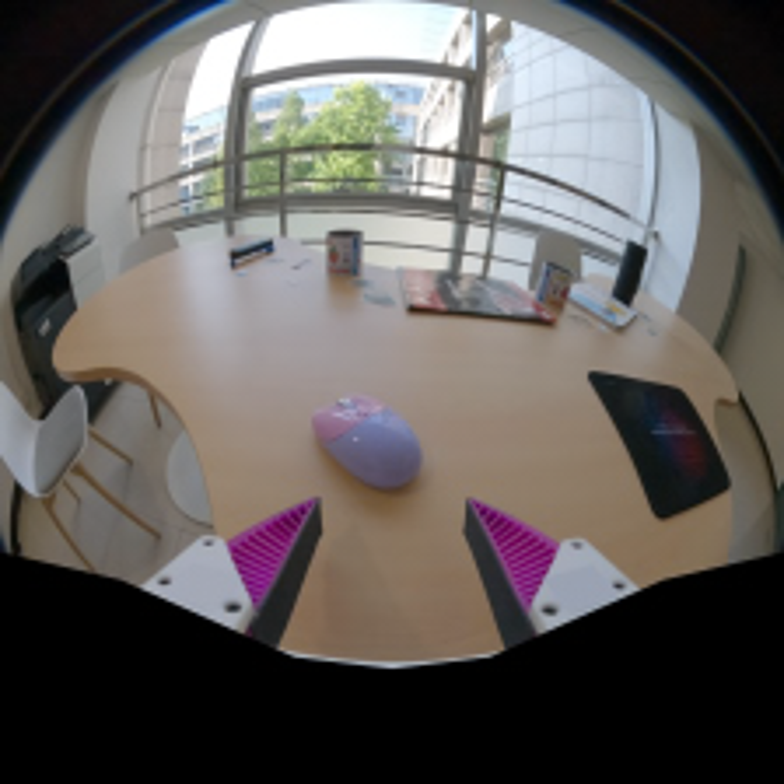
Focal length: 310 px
Can you tell whether the small purple-grey mouse at (365, 435) is broader than 130 millimeters?
no
Compute the real length of the small purple-grey mouse at (365, 435).
83 millimeters
What is the distance between the camera and the small purple-grey mouse at (365, 435)?
226 millimeters
